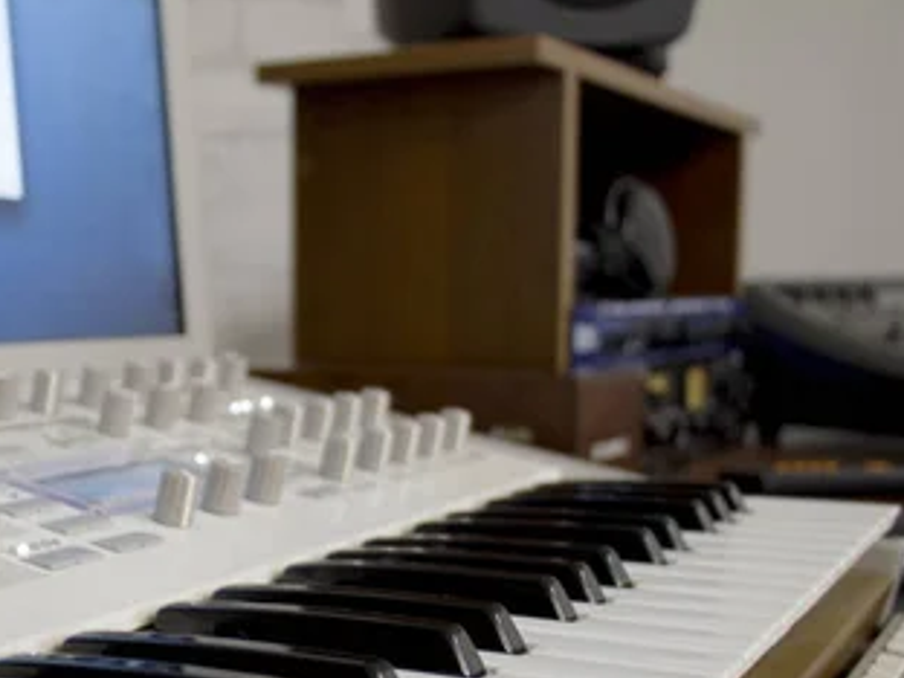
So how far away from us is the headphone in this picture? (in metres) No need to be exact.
about 2.2 metres

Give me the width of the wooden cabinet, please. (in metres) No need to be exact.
about 0.4 metres

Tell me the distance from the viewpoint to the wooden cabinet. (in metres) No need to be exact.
about 2.0 metres

